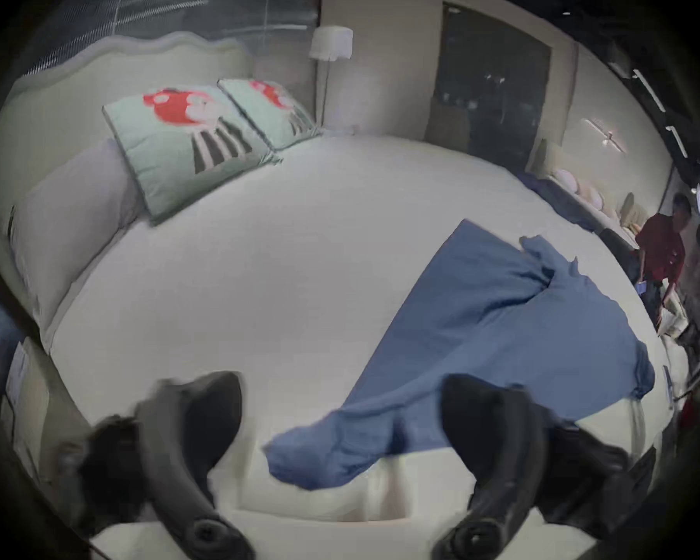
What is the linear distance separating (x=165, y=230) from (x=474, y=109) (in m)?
3.030

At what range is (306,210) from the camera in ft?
1.191

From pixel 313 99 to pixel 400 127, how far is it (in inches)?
41.27

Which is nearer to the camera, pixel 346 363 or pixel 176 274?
pixel 346 363

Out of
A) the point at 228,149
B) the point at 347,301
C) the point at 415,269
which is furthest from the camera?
the point at 228,149

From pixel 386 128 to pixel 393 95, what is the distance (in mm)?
414

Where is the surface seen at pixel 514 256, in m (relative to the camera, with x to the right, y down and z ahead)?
(0.277, -0.038, 0.304)

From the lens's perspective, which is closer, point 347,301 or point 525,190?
point 347,301

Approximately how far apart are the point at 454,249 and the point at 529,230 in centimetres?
30.7

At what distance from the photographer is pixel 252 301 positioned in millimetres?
220

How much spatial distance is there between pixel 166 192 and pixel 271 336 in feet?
1.240

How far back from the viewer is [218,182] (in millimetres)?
420

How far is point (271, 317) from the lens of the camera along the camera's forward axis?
0.685 feet

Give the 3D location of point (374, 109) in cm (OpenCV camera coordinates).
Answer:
(29.4, -194.1, 203.3)

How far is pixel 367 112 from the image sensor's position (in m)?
2.068

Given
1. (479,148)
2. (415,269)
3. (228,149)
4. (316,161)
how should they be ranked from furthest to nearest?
(479,148) → (316,161) → (228,149) → (415,269)

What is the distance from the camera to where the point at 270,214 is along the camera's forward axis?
0.348 metres

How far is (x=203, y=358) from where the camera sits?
16.7 cm

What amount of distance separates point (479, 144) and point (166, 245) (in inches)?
122.04

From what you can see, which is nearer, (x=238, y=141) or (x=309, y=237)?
(x=309, y=237)

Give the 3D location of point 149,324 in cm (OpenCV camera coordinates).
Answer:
(-22.7, 5.1, 18.0)

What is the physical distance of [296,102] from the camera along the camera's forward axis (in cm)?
79.6

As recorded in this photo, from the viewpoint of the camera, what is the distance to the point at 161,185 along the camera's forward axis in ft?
0.980
